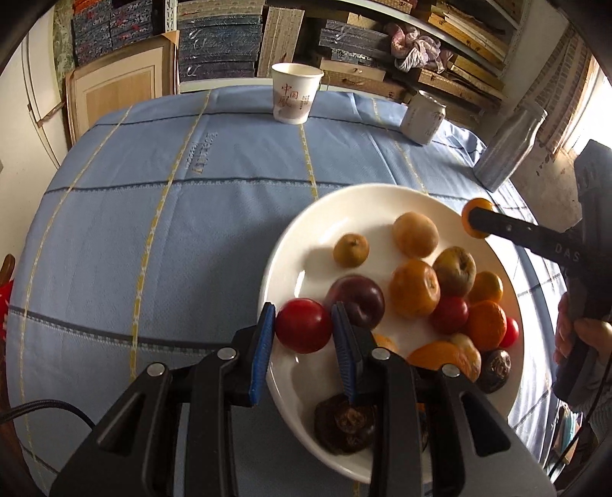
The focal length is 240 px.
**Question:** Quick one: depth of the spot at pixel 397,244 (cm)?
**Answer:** ~19.8 centimeters

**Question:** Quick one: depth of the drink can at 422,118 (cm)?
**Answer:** ~30.6 centimeters

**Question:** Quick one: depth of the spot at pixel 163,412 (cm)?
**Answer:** ~5.0 centimeters

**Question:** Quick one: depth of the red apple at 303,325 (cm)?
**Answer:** ~11.1 centimeters

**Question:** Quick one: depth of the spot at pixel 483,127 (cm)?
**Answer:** ~113.6 centimeters

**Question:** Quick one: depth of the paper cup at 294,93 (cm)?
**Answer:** ~26.4 centimeters

